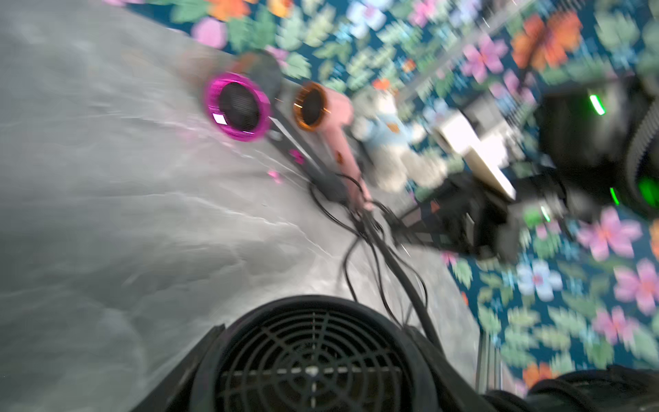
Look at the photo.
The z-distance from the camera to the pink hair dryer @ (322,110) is 16 inches.
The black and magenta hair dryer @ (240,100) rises 3 inches from the tabletop.
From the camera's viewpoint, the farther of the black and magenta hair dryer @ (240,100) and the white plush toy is the white plush toy.
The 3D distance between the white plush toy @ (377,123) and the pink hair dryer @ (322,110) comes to 9 inches.
